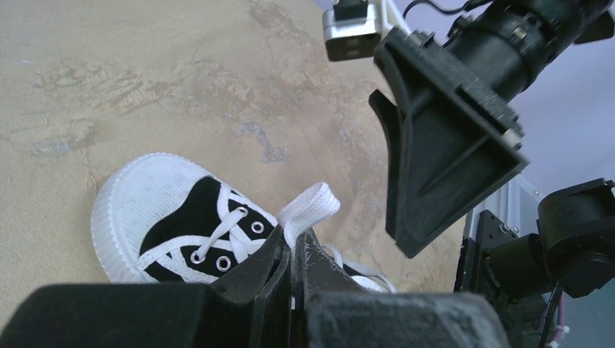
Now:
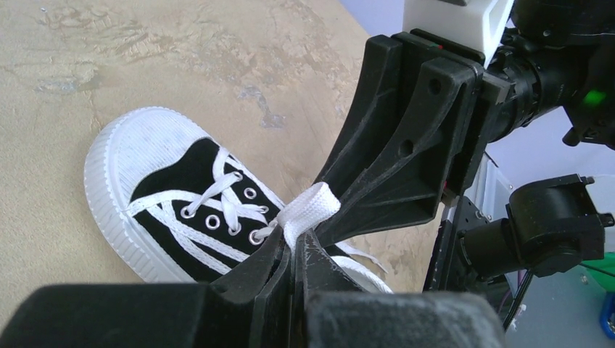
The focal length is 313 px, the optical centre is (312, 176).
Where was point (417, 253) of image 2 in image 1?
[439, 279]
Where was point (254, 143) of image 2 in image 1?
[255, 181]
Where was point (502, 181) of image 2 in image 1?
[526, 188]
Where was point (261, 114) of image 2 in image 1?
[261, 149]
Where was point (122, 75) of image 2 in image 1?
[117, 128]
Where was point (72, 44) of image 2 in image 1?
[67, 103]
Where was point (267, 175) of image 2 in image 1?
[272, 209]
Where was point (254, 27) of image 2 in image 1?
[251, 60]
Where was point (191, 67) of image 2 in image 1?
[187, 110]
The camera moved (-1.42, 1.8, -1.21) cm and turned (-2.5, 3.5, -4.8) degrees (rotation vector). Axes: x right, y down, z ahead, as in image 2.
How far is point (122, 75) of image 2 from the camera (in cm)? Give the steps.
Match in image 1: (117, 128)
Lens distortion: small
Without the rotation = (117, 128) rotated by (2.5, -3.5, 4.8) degrees = (93, 94)
Parallax in x = 93 - 122 = -29 px
Pixels from centre = 93 - 312 = -219 px
Depth = (focal length × move right - pixels from centre × move ahead) / parallax = (313 × (-1.42) - (-219) × (-1.21)) / (-29) = (-444.46 - 264.99) / (-29) = -709.45 / (-29) = 24.5 cm
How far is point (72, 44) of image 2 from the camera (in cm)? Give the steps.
Match in image 1: (67, 103)
Lens distortion: small
Without the rotation = (67, 103) rotated by (2.5, -3.5, 4.8) degrees = (39, 62)
Parallax in x = 39 - 72 = -33 px
Pixels from centre = 39 - 312 = -273 px
Depth = (focal length × move right - pixels from centre × move ahead) / parallax = (313 × (-1.42) - (-273) × (-1.21)) / (-33) = (-444.46 - 330.33) / (-33) = -774.79 / (-33) = 23.5 cm
